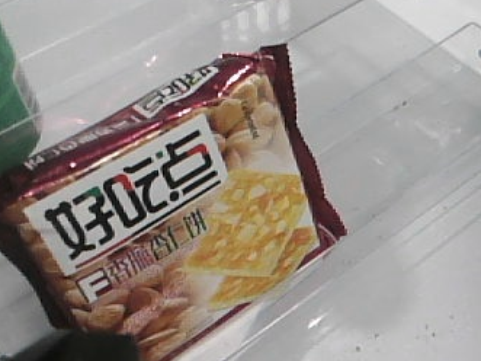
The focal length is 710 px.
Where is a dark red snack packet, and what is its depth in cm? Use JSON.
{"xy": [164, 216], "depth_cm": 30.5}
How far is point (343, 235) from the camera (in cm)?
39.9
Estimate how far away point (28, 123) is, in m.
0.29
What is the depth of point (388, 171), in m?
0.44
